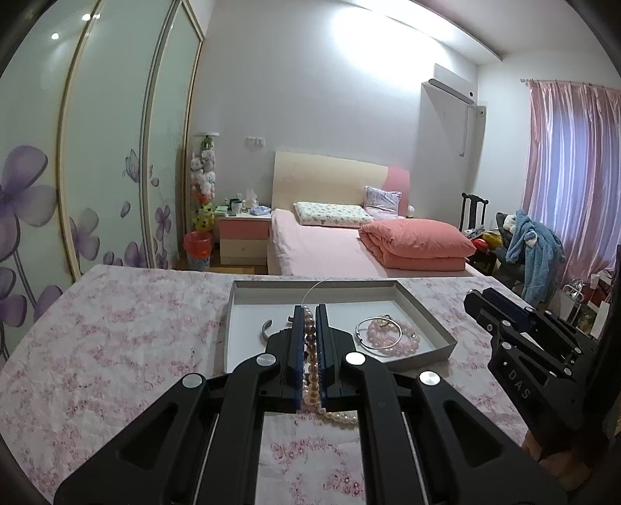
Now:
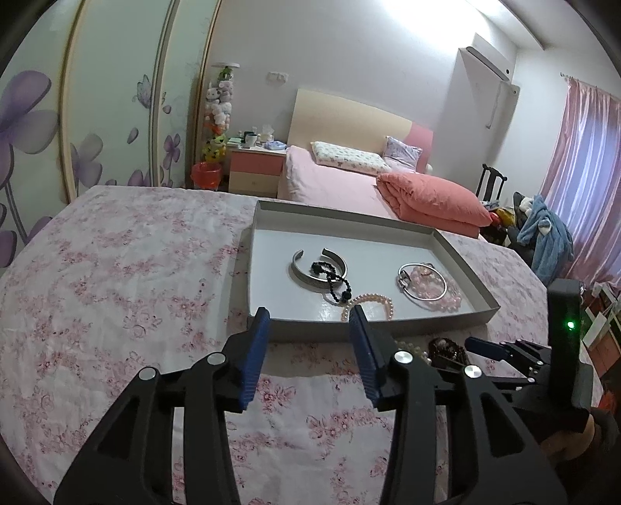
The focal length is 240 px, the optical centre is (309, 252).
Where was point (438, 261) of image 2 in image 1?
[400, 309]
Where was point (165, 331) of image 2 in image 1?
[167, 386]
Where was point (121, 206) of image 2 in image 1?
[123, 286]
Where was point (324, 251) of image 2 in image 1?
[290, 318]
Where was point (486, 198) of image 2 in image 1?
[471, 226]
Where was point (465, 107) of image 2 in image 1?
[437, 141]
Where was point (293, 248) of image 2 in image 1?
[263, 319]
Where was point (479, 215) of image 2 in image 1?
[461, 246]
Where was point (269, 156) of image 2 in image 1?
[255, 221]
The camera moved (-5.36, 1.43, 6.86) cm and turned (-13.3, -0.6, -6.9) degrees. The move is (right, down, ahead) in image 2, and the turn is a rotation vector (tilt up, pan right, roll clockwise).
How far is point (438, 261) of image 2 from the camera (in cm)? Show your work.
In image 1: (400, 309)
Lens distortion: too large to triangulate
Depth ~ 37.6 cm
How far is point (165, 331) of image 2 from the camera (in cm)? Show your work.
In image 1: (167, 386)
Lens distortion: too large to triangulate
Depth ~ 17.4 cm
